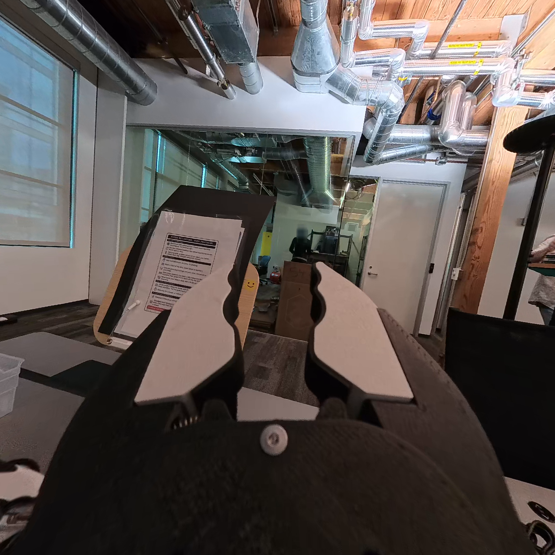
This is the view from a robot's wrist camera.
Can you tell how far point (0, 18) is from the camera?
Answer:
~208.2 cm
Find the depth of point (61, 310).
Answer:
~280.6 cm
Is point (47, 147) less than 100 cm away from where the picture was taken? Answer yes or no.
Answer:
No
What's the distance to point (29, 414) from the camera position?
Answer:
~43.8 cm
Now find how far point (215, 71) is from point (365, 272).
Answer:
~327.0 cm
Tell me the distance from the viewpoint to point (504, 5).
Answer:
~204.5 cm
